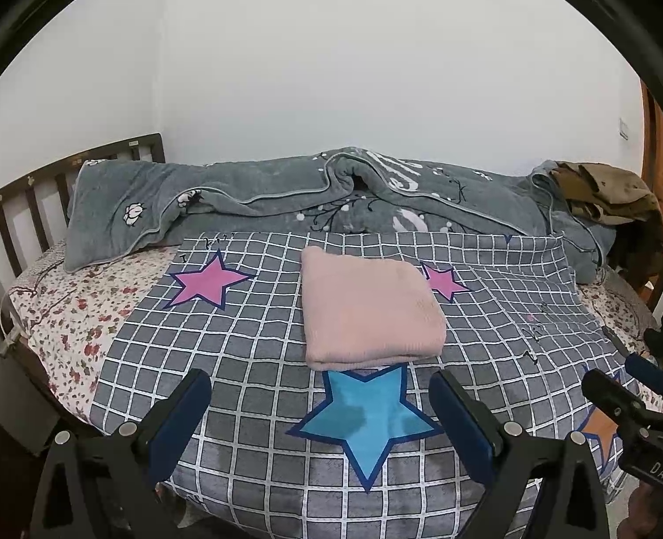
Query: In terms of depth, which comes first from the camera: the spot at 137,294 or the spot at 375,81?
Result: The spot at 137,294
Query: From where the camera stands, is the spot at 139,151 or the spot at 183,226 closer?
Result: The spot at 183,226
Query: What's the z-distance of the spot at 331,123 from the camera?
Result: 36.0 in
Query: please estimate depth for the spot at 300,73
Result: 32.4 in
